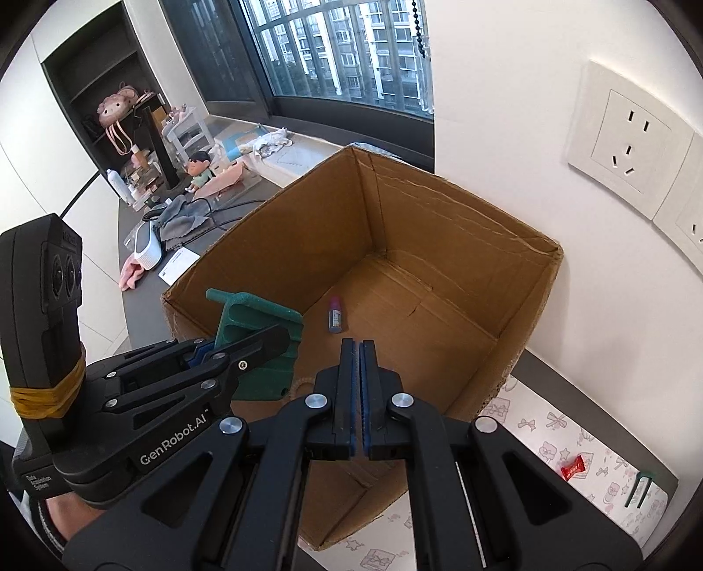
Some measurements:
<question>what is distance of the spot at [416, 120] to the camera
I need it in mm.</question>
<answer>452 millimeters from the camera.</answer>
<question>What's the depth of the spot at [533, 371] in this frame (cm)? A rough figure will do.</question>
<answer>Estimated at 31 centimeters.</answer>
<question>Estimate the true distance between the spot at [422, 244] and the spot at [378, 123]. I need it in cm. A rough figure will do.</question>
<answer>Somewhere around 36 centimeters.</answer>
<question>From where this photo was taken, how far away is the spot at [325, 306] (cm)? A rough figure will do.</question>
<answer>41 centimeters, roughly.</answer>
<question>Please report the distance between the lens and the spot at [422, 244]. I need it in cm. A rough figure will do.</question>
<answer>About 34 centimeters from the camera.</answer>
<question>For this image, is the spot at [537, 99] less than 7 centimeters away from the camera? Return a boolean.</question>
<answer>False</answer>
